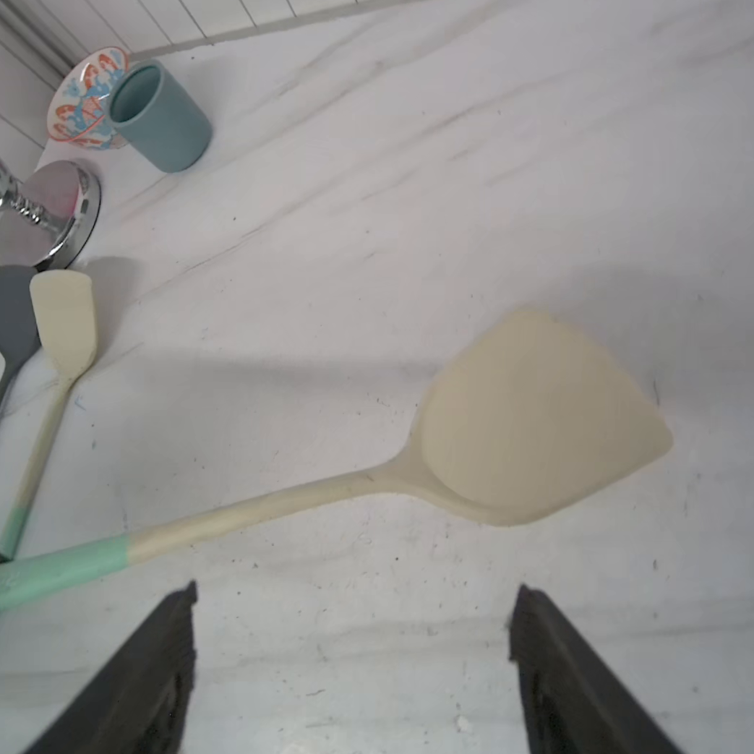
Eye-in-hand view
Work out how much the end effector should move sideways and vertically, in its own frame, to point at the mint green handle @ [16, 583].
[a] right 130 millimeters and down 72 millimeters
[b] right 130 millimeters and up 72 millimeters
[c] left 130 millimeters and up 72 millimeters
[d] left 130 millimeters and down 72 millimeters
[d] left 130 millimeters and down 72 millimeters
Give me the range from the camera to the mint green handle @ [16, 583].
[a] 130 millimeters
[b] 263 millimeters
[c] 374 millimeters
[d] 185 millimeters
[d] 185 millimeters
